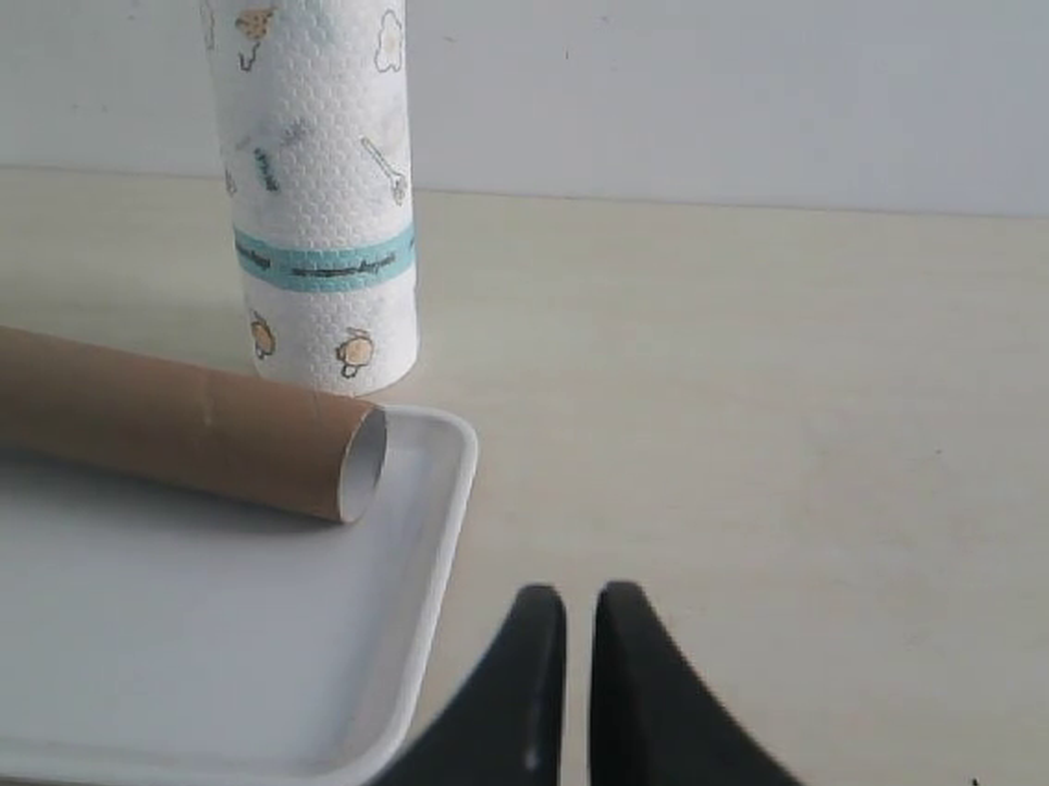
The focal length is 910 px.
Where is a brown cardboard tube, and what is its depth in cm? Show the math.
Position in the image: (248, 439)
Edges: (172, 486), (198, 366)
Size in pixels = √((198 − 172)² + (486 − 366)²) = 123 px
Physical size ≈ 4.9 cm
Depth = focal length × physical size ÷ size in pixels = 910 × 4.9 ÷ 123 = 36.3 cm
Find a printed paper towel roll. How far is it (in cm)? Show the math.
Position in the image: (309, 73)
Edges: (231, 199), (410, 192)
Size in pixels = √((410 − 231)² + (199 − 192)²) = 179 px
Physical size ≈ 7.7 cm
Depth = focal length × physical size ÷ size in pixels = 910 × 7.7 ÷ 179 = 39.1 cm
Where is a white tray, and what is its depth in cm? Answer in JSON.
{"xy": [204, 646], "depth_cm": 32.3}
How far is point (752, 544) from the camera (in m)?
0.377
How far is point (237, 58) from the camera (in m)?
0.364
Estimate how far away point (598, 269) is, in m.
0.581
